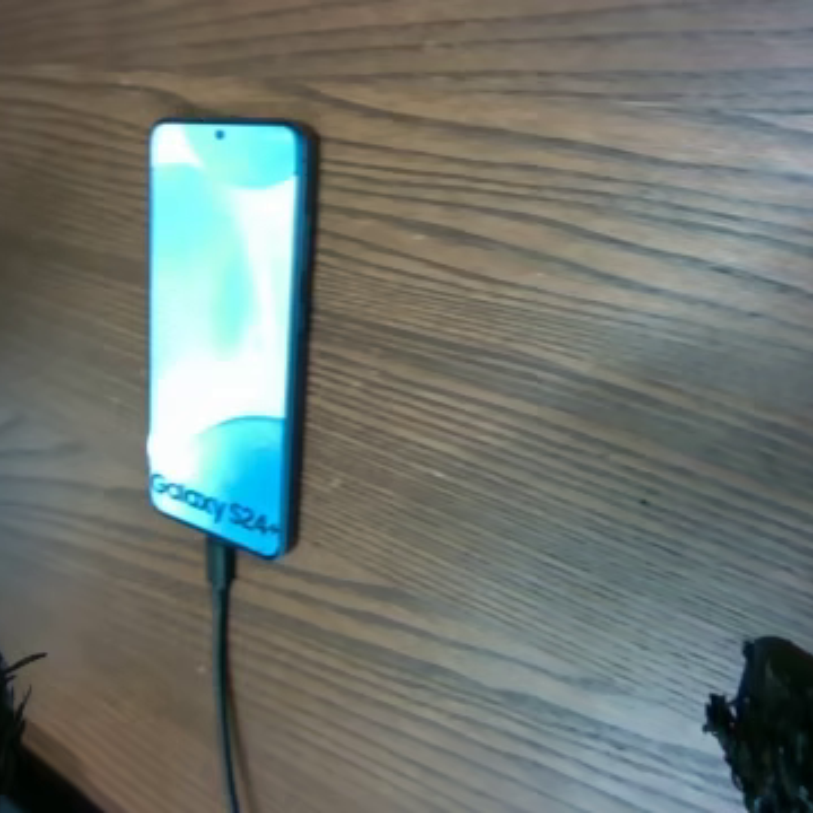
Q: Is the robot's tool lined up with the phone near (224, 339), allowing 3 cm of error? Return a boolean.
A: False
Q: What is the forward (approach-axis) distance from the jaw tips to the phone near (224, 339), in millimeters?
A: Roughly 182 mm.
